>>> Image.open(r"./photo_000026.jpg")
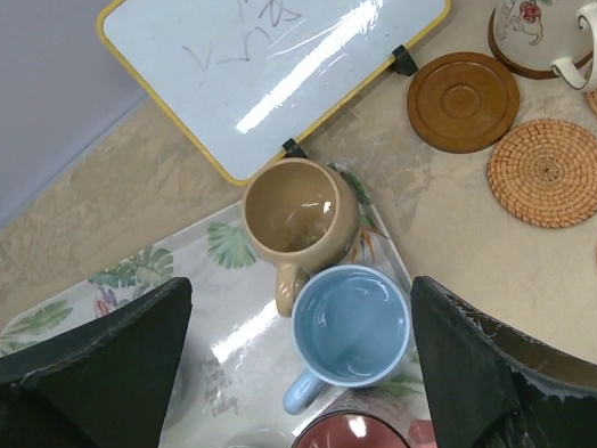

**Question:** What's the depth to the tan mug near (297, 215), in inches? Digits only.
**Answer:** 17.5

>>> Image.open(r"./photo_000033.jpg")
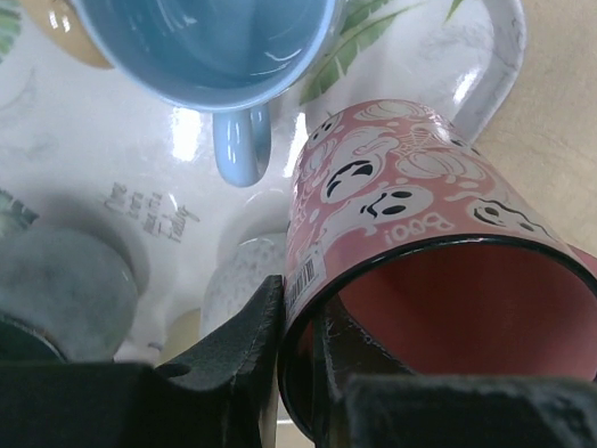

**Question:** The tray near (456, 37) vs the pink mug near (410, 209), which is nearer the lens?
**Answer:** pink mug

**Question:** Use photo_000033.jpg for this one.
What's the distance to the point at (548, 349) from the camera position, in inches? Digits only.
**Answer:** 5.1

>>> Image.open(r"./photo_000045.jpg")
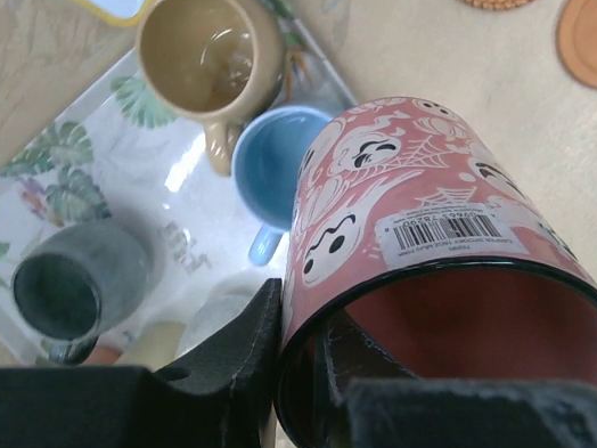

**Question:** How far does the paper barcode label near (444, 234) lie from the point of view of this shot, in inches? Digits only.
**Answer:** 3.6

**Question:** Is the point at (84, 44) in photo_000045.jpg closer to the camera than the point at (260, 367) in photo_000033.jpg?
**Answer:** No

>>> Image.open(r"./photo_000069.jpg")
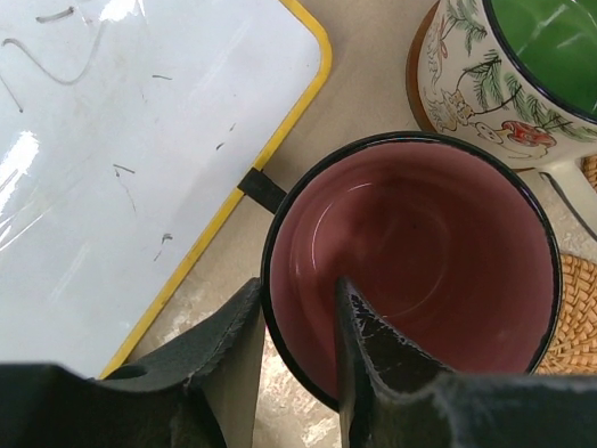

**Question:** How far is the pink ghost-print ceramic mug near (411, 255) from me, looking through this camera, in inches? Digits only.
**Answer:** 7.0

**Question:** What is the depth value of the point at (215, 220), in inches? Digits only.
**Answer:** 9.0

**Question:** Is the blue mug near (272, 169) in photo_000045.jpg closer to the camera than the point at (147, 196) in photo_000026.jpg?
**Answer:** Yes

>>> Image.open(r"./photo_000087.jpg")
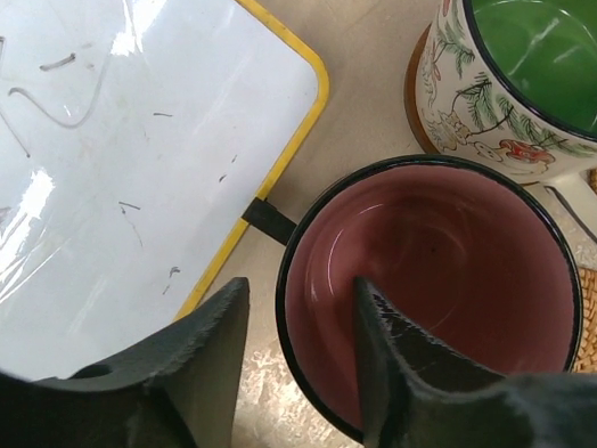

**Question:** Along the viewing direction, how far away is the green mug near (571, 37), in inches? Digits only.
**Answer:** 8.6

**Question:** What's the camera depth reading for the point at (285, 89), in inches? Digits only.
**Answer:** 8.7

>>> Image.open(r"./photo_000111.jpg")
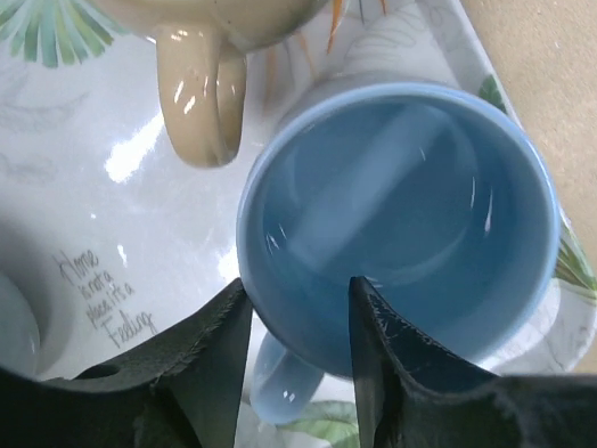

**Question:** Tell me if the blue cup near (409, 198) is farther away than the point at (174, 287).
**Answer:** No

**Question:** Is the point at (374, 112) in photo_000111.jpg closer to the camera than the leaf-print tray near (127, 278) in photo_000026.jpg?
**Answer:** Yes

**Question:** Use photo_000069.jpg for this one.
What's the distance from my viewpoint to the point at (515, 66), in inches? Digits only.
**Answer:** 5.0

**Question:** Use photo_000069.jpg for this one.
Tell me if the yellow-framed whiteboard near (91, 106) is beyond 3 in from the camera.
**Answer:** Yes

